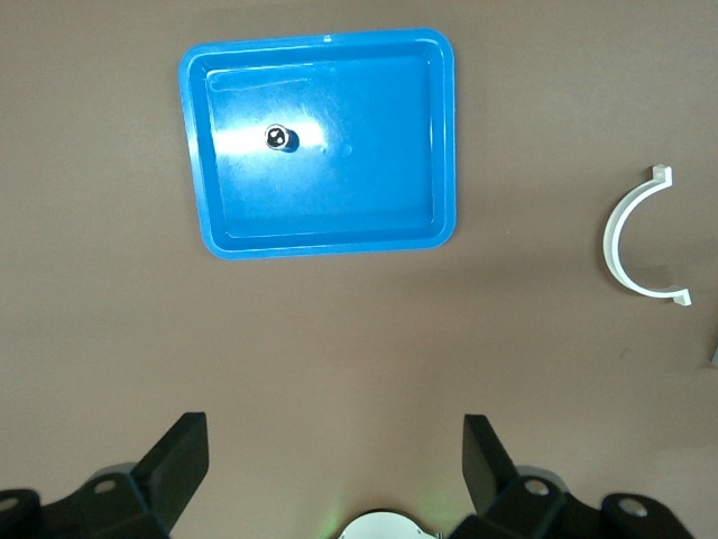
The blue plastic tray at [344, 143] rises 4 centimetres from the work surface.
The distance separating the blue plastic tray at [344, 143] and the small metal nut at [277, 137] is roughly 9 centimetres.
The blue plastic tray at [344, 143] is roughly 33 centimetres across.
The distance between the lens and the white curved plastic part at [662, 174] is 56 centimetres.
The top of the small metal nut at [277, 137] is 5 centimetres above the work surface.
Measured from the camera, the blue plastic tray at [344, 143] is 57 centimetres away.
